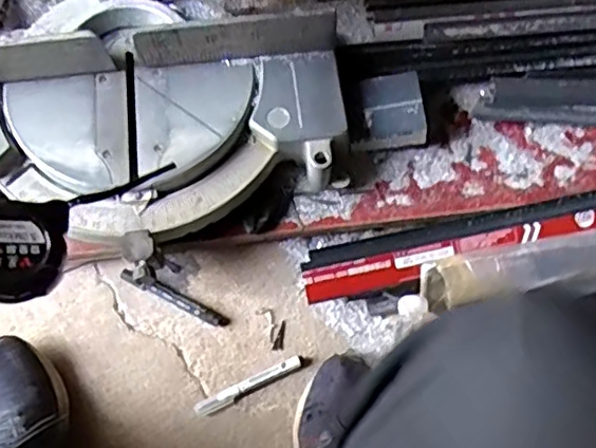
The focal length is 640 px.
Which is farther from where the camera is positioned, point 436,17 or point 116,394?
point 436,17

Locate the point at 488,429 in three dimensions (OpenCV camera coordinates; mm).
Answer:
(77, 83, 258)

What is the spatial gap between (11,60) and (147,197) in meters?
0.214

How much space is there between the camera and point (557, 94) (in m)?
0.798

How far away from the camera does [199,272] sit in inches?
30.27

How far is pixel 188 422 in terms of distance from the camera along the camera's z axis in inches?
28.12

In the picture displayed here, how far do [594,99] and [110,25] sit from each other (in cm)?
60.3

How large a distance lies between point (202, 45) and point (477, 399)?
1.812 ft

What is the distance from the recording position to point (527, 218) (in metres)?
0.750

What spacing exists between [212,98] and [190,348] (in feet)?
0.943

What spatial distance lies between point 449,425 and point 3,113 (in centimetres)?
62.9

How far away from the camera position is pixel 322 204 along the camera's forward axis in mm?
758

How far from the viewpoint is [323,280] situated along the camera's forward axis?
0.717m

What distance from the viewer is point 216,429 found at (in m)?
0.715

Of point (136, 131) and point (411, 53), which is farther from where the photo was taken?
point (411, 53)

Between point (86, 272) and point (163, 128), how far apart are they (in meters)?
0.204

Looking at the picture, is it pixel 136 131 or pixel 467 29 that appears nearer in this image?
pixel 136 131

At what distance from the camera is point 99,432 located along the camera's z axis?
0.711 metres

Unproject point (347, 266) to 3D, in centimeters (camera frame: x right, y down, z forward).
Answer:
(5.6, 4.9, 72.3)

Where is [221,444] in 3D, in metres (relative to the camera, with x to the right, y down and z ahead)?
(-0.085, 0.245, 0.710)

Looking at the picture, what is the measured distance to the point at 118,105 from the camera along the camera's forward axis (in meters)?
0.709
